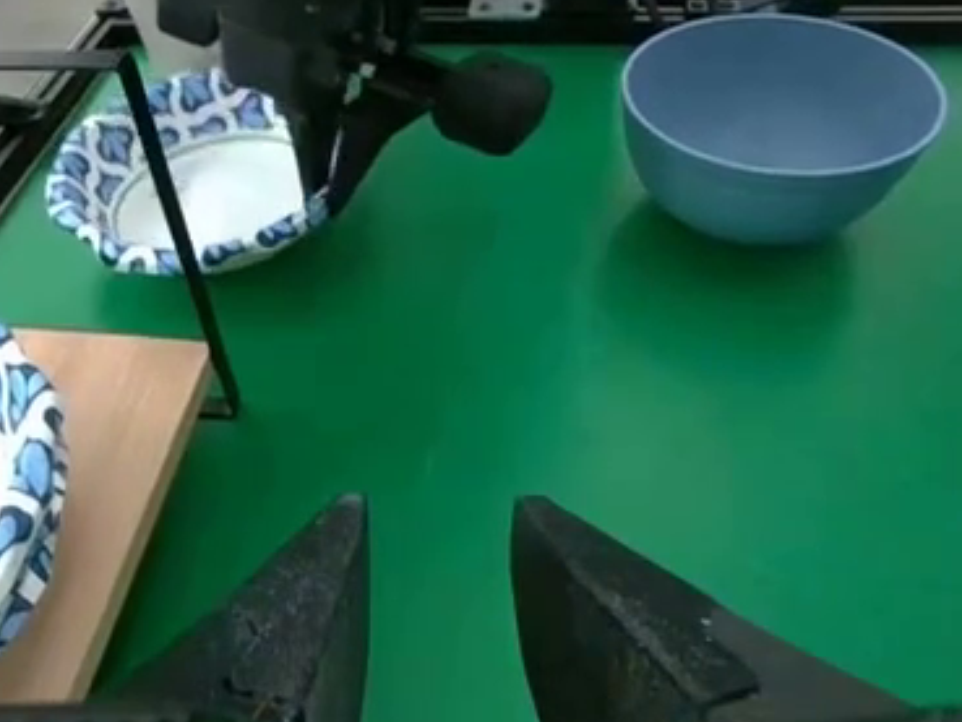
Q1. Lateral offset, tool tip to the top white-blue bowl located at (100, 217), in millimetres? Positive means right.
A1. -162

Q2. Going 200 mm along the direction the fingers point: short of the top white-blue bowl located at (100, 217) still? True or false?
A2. true

